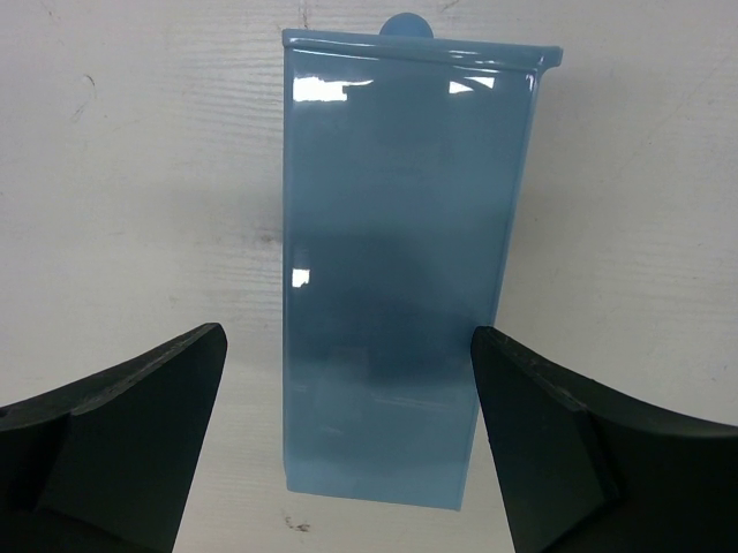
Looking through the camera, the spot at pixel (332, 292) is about 14.2 cm away.
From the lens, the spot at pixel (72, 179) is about 21.0 cm away.
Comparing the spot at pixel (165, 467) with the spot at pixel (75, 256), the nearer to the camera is the spot at pixel (165, 467).
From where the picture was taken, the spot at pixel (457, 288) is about 14.0 cm away.
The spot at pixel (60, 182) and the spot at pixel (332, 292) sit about 15.9 cm from each other.
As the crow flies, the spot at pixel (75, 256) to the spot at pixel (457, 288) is 19.3 cm.
